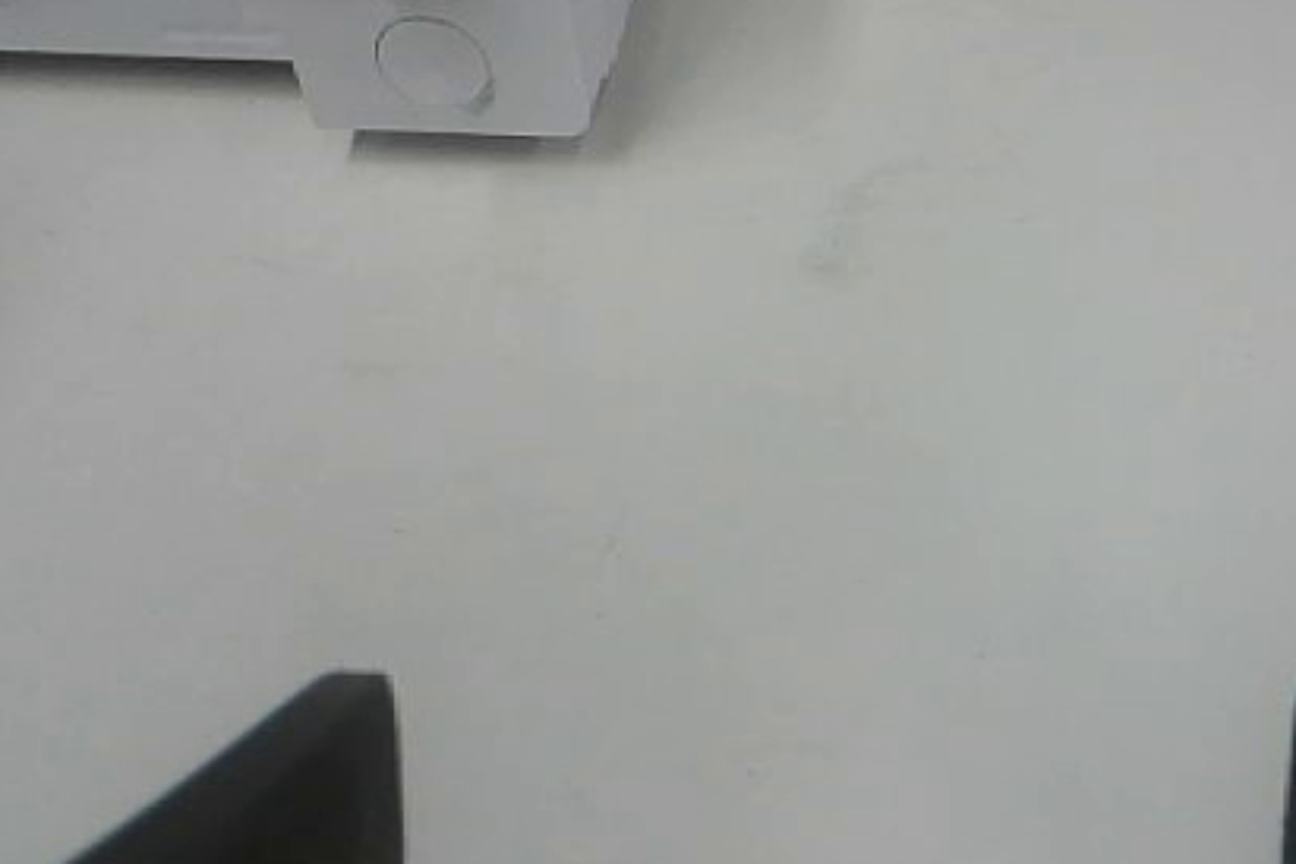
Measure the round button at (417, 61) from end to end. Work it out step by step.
True size: about 3.5 cm
Opposite edges: (379, 61), (487, 61)
Size in the image = 487 - 379 = 108 px
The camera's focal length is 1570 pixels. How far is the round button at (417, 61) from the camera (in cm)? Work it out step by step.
Depth = focal length * true size / size in the image = 1570 * 3.5 / 108 = 50.9 cm
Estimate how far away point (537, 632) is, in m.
0.42
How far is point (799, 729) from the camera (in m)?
0.40
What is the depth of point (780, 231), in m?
0.52
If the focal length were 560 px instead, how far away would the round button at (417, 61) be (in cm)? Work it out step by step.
Depth = focal length * true size / size in the image = 560 * 3.5 / 108 = 18.1 cm
